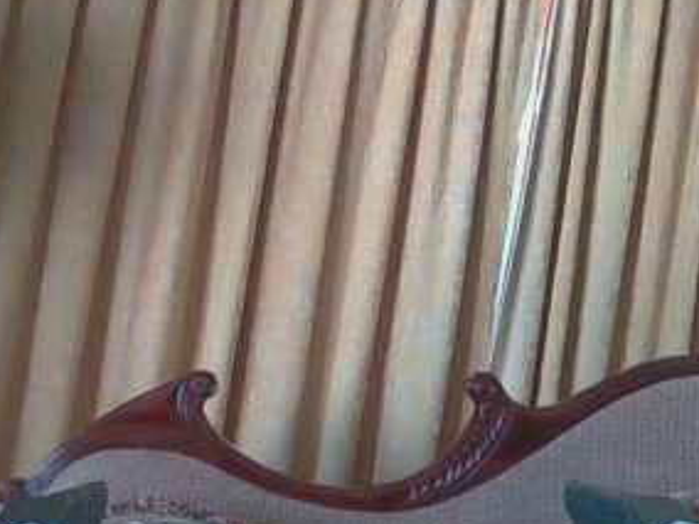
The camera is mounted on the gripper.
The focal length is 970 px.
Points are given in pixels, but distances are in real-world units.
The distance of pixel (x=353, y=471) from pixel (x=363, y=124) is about 0.88m.
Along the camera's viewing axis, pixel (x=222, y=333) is 2.41m out.
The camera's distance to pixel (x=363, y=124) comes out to 2.47m.
